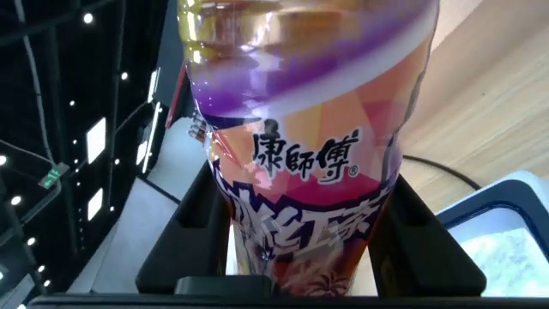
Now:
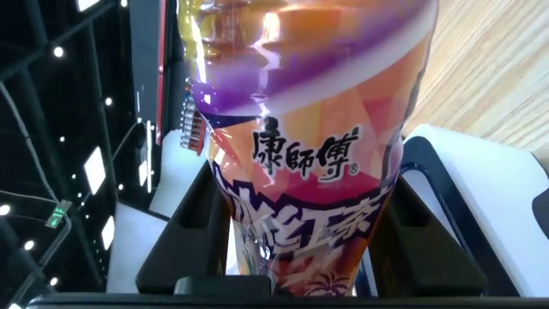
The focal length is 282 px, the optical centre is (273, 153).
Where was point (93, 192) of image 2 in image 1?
[89, 161]
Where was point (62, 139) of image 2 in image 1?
[72, 103]
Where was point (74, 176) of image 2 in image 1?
[75, 141]
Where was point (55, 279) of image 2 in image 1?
[33, 239]
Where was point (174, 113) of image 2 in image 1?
[189, 101]
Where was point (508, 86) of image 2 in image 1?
out of view
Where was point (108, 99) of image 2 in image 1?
[124, 74]
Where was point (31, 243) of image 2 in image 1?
[18, 198]
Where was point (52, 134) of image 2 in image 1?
[63, 97]
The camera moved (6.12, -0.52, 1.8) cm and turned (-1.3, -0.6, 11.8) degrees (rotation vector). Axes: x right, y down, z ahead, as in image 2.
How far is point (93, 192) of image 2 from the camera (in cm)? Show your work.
In image 1: (89, 161)
Lens distortion: small
With the camera's turn undone = (89, 161) rotated by (1.3, 0.6, -11.8) degrees = (98, 191)
Parallax in x = 98 - 93 = 5 px, too small to triangulate
Estimated depth ≈ 342.1 cm
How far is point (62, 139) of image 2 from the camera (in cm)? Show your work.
In image 1: (72, 103)
Lens distortion: small
With the camera's turn undone = (72, 103) rotated by (1.3, 0.6, -11.8) degrees = (69, 139)
Parallax in x = 69 - 62 = 7 px, too small to triangulate
Estimated depth ≈ 285.1 cm
